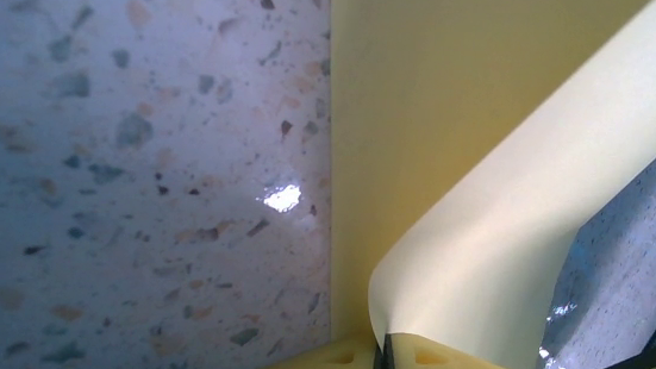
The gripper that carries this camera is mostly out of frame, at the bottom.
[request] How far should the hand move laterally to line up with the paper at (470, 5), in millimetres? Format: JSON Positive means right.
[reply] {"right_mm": 13}
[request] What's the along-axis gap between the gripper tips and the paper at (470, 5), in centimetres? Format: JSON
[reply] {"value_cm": 1.1}
